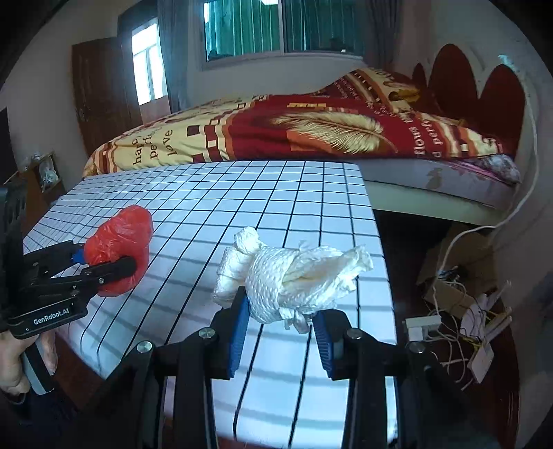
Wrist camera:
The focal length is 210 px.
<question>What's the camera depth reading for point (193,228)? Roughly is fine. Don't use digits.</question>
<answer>thirty-two centimetres</answer>
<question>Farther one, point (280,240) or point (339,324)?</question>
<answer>point (280,240)</answer>
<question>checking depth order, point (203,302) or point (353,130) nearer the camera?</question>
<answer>point (203,302)</answer>
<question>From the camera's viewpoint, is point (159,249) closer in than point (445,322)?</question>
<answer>yes</answer>
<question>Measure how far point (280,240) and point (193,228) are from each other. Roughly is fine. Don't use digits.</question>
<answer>fourteen centimetres</answer>
